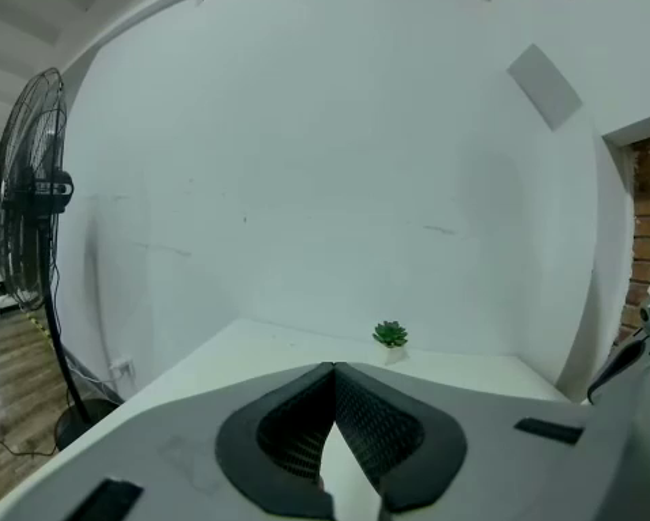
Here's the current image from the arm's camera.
Which one is more in the foreground, the point at (419, 369) or the point at (253, 153)?
Answer: That's the point at (419, 369).
How far from the camera would you say the point at (309, 376) is in mm?
Answer: It's 84 millimeters away.
From this vantage point, how far off is the point at (240, 223) in mm?
Answer: About 492 millimeters.
I'd like to know the distance between the point at (340, 391) and the point at (339, 306). (Unit: mm)
Answer: I get 397 millimeters.
Give me the depth of the point at (340, 391). (Unit: mm)
Answer: 86 millimeters.
